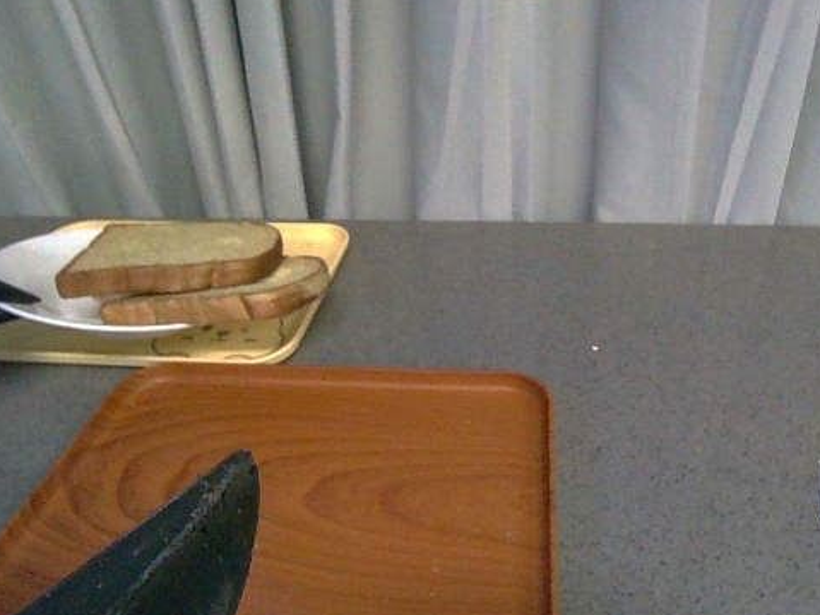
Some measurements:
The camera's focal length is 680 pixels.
- Where along the depth axis is the wood tray at [403, 573], counting from the camera? Measure in inches.
- 14.3 inches.
- Estimate the sideways and vertical offset of the wood tray at [403, 573] from the gripper's line of sight. Measure in inches.
- Left 2.1 inches, then down 9.0 inches.
